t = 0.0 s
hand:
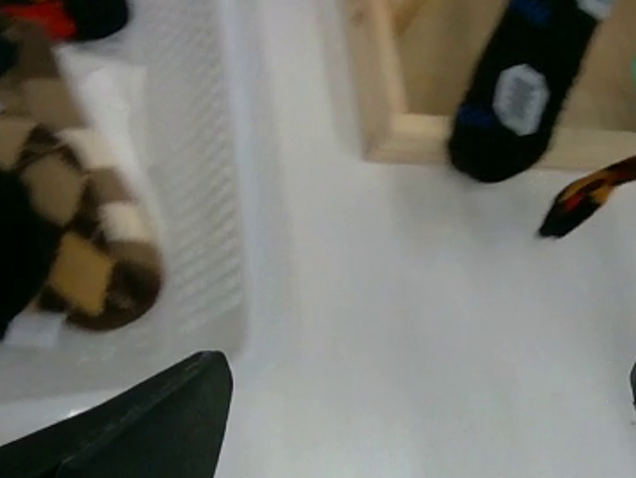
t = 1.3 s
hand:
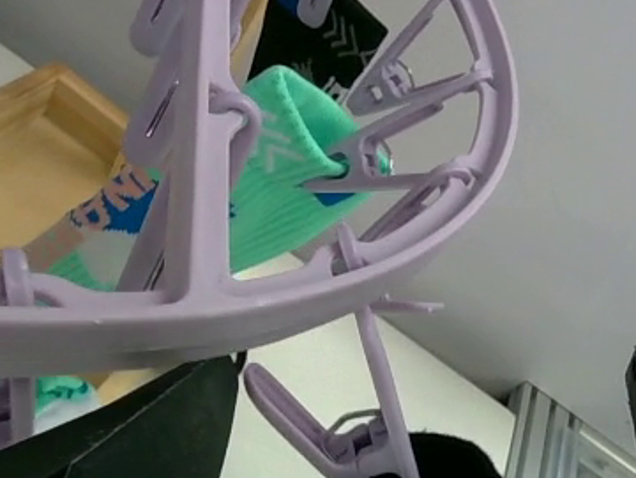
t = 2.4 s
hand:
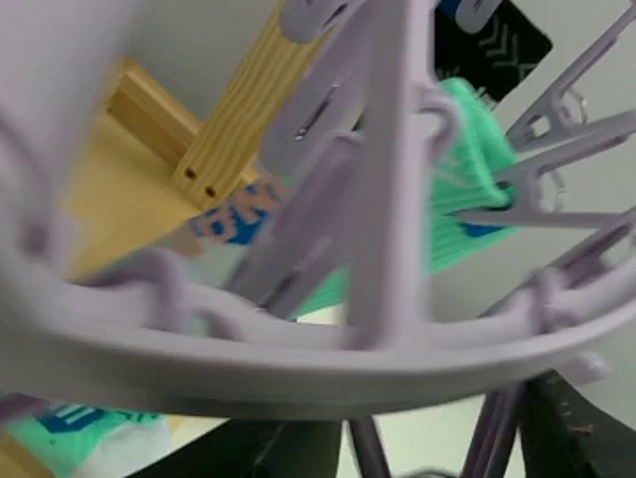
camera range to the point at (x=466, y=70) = 22.6 centimetres
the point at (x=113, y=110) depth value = 63.9 centimetres
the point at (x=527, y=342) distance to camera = 10.0 centimetres
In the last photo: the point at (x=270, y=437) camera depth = 9.7 centimetres
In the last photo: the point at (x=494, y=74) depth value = 22.7 centimetres
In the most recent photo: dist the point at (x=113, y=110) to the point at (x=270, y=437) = 58.4 centimetres
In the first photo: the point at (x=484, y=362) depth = 50.6 centimetres
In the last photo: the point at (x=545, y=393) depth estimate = 11.1 centimetres
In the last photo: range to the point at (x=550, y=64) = 54.4 centimetres
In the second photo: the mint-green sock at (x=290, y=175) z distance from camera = 24.5 centimetres
